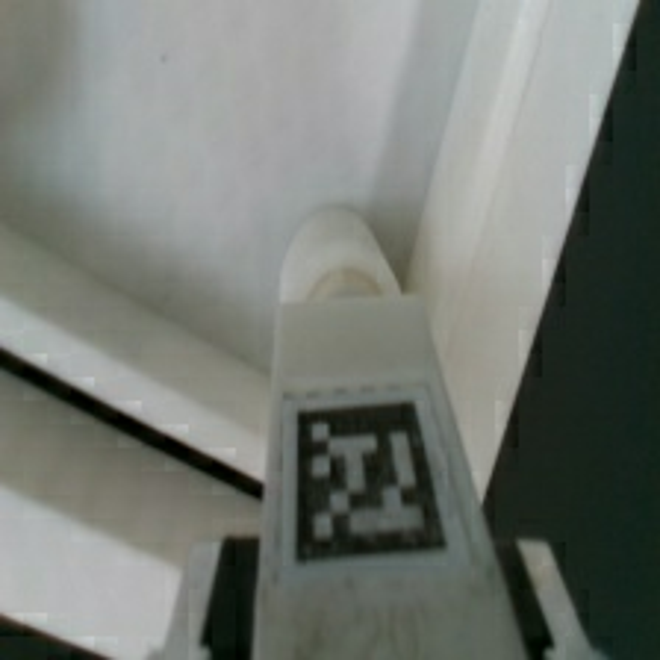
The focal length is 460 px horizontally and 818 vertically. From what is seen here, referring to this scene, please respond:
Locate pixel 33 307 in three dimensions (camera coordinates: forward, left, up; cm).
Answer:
(11.4, 7.4, 0.2)

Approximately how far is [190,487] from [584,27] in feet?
0.395

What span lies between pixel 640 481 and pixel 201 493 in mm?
151

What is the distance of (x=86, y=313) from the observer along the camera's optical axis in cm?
12.1

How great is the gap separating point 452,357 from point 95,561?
9.5 centimetres

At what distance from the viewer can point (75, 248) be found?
127 mm

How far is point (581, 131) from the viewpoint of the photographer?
112 millimetres

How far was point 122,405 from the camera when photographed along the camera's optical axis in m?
0.118

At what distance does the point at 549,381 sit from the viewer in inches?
6.12

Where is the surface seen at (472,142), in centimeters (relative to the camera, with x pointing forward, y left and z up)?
(11.4, -3.4, 2.5)

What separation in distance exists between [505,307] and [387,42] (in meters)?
0.051

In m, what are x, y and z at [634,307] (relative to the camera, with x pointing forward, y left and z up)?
(0.154, -0.099, 0.003)

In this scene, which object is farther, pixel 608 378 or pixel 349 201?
pixel 608 378

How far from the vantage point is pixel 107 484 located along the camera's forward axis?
0.123 meters

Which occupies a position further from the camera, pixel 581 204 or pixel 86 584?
pixel 581 204

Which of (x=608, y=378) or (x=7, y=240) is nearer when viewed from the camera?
(x=7, y=240)

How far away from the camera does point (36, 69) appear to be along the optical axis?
0.388 feet

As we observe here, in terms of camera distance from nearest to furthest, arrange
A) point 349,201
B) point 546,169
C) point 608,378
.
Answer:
point 546,169, point 349,201, point 608,378

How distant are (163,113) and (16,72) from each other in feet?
0.118

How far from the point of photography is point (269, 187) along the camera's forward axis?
0.130 meters

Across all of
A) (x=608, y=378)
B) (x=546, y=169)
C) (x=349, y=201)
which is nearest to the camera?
(x=546, y=169)

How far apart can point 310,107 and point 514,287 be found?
6.0cm

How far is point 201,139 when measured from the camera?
126 millimetres
